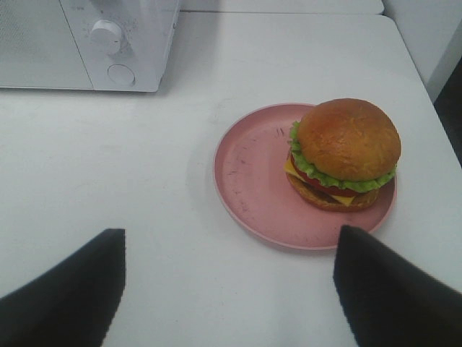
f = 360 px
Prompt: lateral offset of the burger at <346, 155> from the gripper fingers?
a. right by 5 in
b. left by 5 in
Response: a

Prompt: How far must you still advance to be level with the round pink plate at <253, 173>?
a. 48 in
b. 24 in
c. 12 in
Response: c

